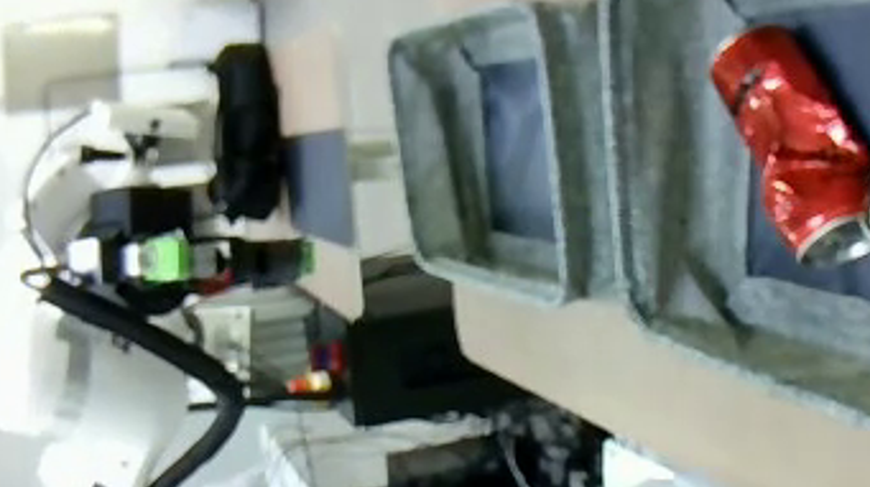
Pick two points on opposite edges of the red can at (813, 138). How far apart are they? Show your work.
Real size: about 5.2 cm
Edges: (759, 162), (851, 123)
Apparent size = sqrt((851 - 759)^2 + (162 - 123)^2) = 100 px
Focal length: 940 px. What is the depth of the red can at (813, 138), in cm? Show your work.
Depth = focal length * real size / apparent size = 940 * 5.2 / 100 = 48.9 cm
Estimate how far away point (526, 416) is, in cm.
281.6
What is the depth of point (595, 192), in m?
0.643
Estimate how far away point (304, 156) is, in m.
2.031
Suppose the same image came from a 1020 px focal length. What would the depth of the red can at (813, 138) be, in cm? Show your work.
Depth = focal length * real size / apparent size = 1020 * 5.2 / 100 = 53.0 cm
